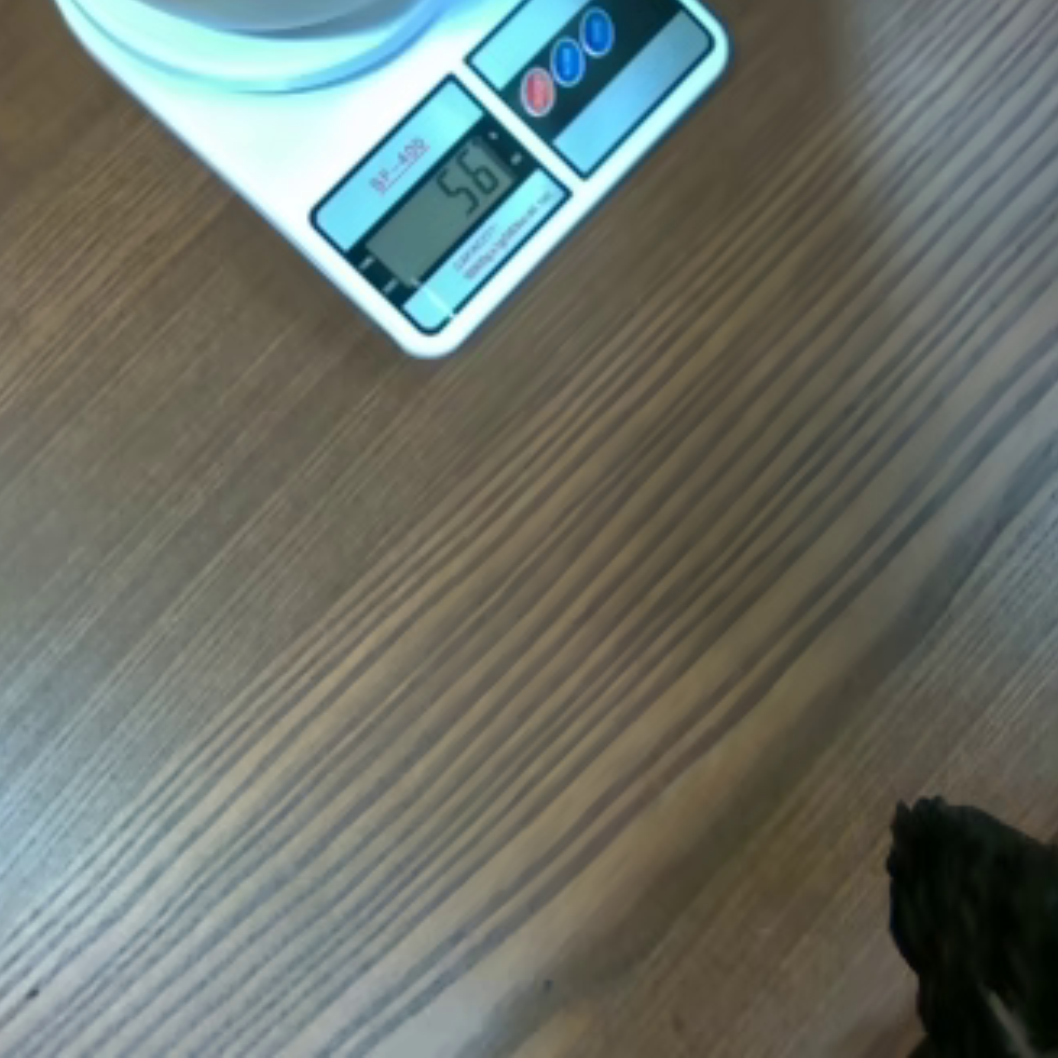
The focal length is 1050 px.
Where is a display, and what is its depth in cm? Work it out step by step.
Position in the image: (470, 182)
Edges: (387, 267), (499, 155)
Size in pixels = √((499 − 387)² + (267 − 155)²) = 158 px
Physical size ≈ 5.0 cm
Distance = focal length × physical size ÷ size in pixels = 1050 × 5.0 ÷ 158 = 33.2 cm
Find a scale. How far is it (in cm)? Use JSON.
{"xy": [425, 131], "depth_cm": 32.8}
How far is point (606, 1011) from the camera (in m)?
0.323
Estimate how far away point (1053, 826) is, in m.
0.331
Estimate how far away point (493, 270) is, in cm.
32.8
